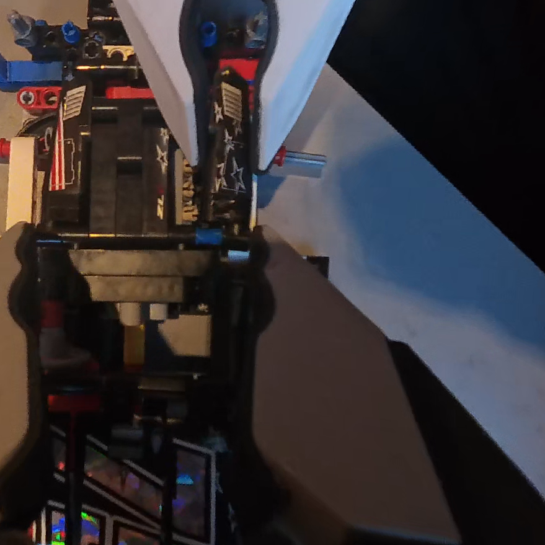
Checking: how far is pixel (x=275, y=101) from my camera right now?
134 mm from the camera.

Checking: how far is pixel (x=408, y=523) from my camera right now?
69 mm from the camera.

Checking: how far is pixel (x=129, y=172) from my camera right now?
146 mm from the camera.

Checking: how far is pixel (x=488, y=472) from my camera right now?
79 mm from the camera.

Checking: how far is pixel (x=301, y=71) from my camera right now?
132 mm from the camera.

